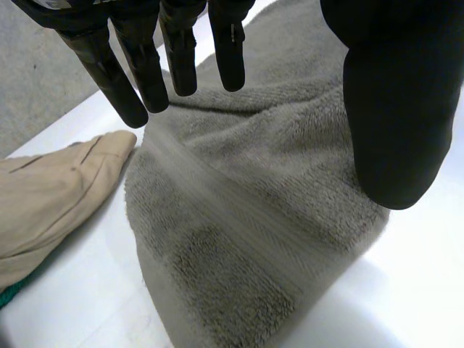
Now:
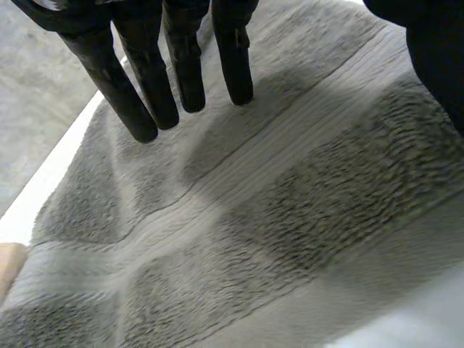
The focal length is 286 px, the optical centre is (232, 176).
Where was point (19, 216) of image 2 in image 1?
[91, 118]
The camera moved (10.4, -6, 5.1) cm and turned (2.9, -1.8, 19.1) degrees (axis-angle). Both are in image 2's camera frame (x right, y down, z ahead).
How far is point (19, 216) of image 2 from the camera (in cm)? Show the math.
Match in image 1: (91, 118)
Lens distortion: small
With the camera's turn undone = (91, 118) rotated by (-2.9, 1.8, -19.1) degrees = (94, 180)
Parallax in x = 94 − 19 = 75 px
Pixels from centre = 94 − 232 = -138 px
Depth = (focal length × move right − pixels from centre × move ahead) ÷ parallax = (286 × 10.4 − (-138) × 5.1) ÷ 75 = (2974.4 − (-703.8)) ÷ 75 = 3678.2 ÷ 75 = 49.0 cm
